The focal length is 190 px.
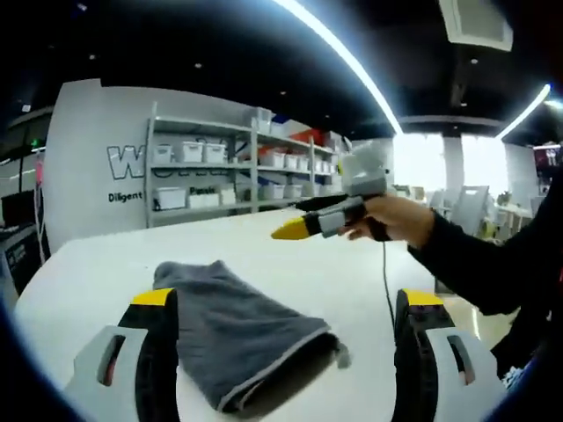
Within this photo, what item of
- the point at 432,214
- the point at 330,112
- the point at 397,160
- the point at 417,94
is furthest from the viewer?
the point at 397,160

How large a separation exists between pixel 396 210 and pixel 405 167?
19.264 feet

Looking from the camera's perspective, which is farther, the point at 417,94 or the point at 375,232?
the point at 417,94

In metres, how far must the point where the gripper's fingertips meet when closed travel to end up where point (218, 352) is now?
0.122

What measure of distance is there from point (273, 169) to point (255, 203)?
0.698m

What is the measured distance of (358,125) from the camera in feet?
15.093

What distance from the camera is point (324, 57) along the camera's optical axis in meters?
1.975

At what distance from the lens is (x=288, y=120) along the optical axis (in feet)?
13.643

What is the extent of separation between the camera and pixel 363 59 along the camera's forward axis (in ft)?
6.323

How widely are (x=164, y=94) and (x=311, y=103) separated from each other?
285.1 centimetres

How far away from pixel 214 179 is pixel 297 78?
7.257ft

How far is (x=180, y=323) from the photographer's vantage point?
0.186m

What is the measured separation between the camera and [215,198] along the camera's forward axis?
2.608 meters

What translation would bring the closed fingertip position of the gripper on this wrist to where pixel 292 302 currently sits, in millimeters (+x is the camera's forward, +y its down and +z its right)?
(182, 114, 17)

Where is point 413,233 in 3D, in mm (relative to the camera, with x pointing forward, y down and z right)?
(223, 33, 186)

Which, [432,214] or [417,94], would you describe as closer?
[432,214]

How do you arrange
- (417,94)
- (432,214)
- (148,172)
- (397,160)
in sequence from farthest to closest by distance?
(397,160) → (417,94) → (148,172) → (432,214)

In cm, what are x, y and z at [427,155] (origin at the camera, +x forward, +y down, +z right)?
(421.6, -167.6, 432.0)

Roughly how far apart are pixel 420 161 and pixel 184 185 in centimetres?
603.3

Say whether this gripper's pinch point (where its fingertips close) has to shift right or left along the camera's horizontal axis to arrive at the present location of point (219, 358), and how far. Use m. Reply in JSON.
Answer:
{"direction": "left", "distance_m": 0.063}

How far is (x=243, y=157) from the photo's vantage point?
10.545ft

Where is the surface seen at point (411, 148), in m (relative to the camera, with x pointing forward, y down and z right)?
(4.562, -1.935, 3.910)

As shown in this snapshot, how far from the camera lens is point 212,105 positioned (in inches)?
105.79

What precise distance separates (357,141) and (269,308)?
6.710 m

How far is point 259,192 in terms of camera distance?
3.456 metres

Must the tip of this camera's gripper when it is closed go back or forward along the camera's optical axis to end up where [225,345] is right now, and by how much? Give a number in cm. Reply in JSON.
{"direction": "forward", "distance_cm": 3.6}

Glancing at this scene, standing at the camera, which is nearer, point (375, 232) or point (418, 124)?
point (375, 232)
